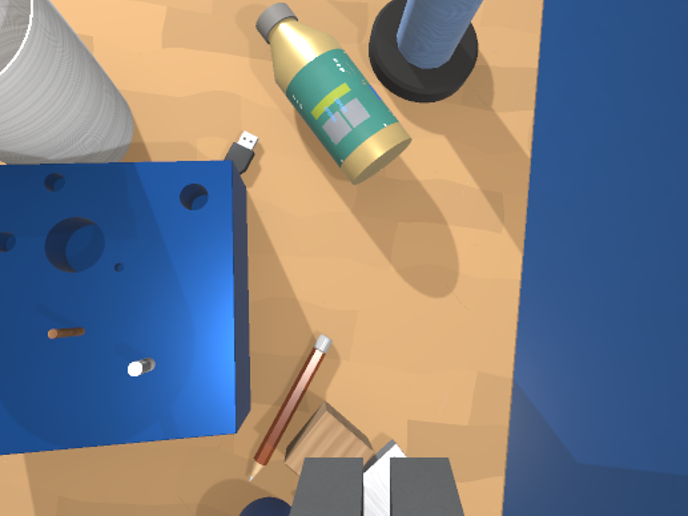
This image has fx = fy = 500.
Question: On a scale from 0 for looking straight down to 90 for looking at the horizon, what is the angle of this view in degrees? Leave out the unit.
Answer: 7

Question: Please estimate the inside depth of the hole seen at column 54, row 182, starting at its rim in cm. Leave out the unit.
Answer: 1.1

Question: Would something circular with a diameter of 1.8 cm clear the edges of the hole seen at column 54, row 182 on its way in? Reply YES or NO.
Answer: NO

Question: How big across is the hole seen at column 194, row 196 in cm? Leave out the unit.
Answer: 1.7

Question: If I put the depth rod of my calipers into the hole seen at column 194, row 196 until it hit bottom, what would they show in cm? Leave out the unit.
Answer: 3.1

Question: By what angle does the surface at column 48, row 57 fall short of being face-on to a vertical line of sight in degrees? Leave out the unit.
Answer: 90

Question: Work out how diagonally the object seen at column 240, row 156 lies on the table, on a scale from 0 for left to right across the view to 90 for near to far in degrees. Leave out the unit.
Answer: 65

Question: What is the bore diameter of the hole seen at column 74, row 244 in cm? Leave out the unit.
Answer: 3.3

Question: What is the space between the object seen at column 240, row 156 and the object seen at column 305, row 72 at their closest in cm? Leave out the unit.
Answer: 3.7

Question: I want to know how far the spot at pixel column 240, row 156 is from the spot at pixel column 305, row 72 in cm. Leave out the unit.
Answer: 8.3

